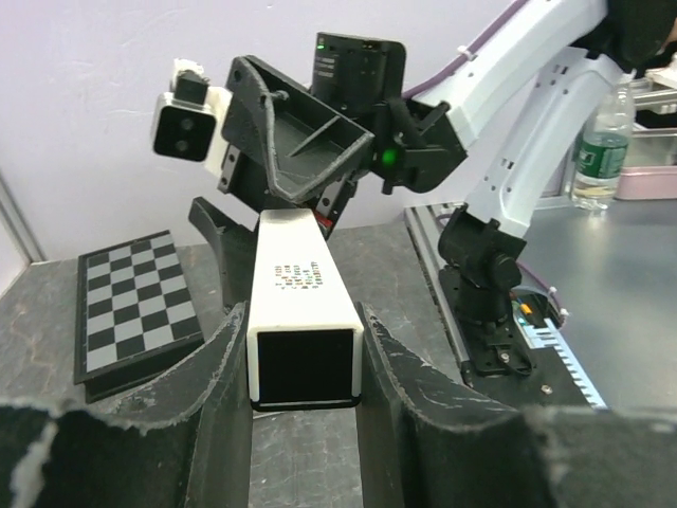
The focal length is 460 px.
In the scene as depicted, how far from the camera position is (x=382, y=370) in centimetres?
9.1

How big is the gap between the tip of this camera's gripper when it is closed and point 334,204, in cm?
16.3

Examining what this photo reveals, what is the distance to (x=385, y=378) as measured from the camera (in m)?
0.087

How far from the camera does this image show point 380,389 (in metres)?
0.088

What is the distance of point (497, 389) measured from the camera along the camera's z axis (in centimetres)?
51.2

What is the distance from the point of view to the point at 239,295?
266mm

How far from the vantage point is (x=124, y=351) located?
55.4 cm

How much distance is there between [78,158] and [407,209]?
1.948 feet

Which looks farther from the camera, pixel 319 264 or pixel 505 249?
pixel 505 249

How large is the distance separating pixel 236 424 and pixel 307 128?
21.1 cm

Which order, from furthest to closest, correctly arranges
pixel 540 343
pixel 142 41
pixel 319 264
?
pixel 142 41, pixel 540 343, pixel 319 264

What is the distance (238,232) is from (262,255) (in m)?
0.158

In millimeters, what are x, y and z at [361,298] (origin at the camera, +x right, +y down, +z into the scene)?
(32, 65, 663)

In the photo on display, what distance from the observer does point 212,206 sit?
0.332 meters

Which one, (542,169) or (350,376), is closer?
(350,376)

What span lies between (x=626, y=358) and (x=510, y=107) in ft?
1.428

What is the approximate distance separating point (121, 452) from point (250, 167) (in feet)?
0.989

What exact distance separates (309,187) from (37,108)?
719 millimetres

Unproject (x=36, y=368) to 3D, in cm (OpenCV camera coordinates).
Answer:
(-41.0, 15.6, 59.4)

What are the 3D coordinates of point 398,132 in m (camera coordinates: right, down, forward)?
(0.048, -0.099, 0.375)

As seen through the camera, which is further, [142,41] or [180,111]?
[142,41]

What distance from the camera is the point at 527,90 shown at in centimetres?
74.3

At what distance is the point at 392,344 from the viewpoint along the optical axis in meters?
0.107

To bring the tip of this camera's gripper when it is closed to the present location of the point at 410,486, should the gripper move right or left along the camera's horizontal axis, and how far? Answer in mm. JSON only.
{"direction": "right", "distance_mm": 21}

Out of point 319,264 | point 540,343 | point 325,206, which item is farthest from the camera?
point 540,343

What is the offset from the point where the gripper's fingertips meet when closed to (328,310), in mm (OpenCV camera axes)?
(8, -4, -31)

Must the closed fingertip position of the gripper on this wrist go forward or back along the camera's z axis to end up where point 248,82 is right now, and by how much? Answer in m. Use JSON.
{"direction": "forward", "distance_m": 0.121}
